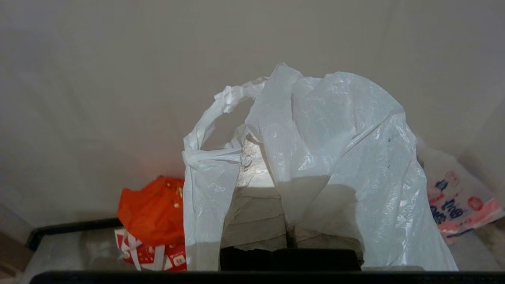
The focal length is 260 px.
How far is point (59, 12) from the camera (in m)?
0.48
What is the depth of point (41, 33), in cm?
50.6
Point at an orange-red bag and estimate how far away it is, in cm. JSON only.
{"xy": [150, 210], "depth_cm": 67.9}
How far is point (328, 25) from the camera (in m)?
0.54
